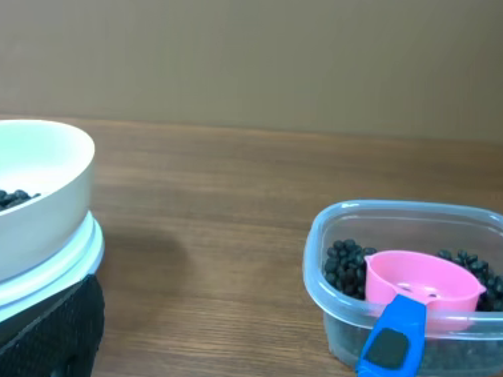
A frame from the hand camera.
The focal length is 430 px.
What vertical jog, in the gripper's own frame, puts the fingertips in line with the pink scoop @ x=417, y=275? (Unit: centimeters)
14.6 centimeters down
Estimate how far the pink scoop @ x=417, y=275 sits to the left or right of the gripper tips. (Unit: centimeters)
7.5 centimeters right
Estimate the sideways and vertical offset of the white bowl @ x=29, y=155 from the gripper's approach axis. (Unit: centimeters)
25.3 centimeters left, 9.4 centimeters down
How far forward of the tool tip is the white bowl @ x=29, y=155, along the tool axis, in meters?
0.268 meters
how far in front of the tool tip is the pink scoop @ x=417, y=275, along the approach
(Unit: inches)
7.0 inches
